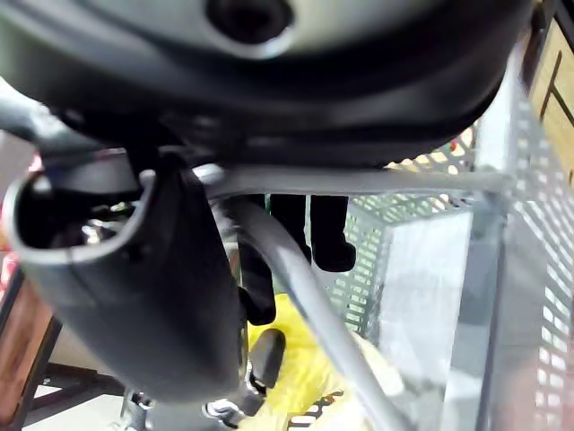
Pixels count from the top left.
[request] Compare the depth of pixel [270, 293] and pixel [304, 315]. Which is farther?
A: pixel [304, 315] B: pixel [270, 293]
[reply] B
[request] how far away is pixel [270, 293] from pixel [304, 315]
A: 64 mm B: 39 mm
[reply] B
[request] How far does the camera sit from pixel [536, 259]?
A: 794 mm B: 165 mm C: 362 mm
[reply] B
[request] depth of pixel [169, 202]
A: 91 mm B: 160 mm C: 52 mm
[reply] C
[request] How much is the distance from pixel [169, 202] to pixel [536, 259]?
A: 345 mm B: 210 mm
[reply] B
